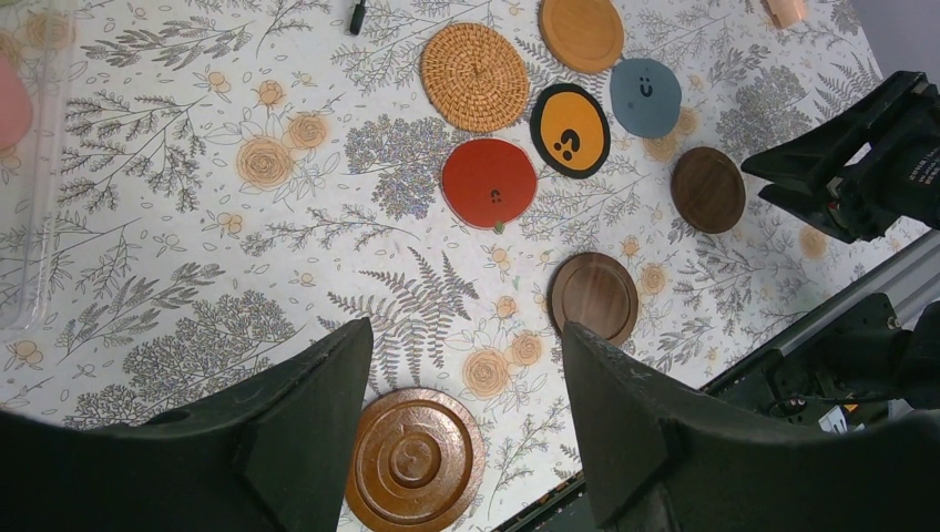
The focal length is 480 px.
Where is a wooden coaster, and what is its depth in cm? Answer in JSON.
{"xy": [709, 196], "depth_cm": 48.0}
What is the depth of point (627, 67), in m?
0.472
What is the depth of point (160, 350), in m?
0.322
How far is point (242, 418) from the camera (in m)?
0.072
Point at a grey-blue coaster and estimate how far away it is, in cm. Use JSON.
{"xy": [644, 83], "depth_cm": 47.7}
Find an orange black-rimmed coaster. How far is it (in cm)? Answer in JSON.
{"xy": [569, 126], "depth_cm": 44.2}
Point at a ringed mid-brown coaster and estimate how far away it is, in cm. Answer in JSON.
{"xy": [474, 78], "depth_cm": 41.4}
